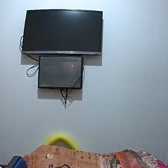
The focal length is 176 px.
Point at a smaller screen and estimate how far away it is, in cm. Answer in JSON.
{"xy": [60, 72], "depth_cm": 148.2}
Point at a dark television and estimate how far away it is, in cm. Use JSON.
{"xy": [63, 32], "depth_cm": 144.3}
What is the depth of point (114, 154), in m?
1.07
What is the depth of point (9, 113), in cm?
151.7
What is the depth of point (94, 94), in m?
1.62
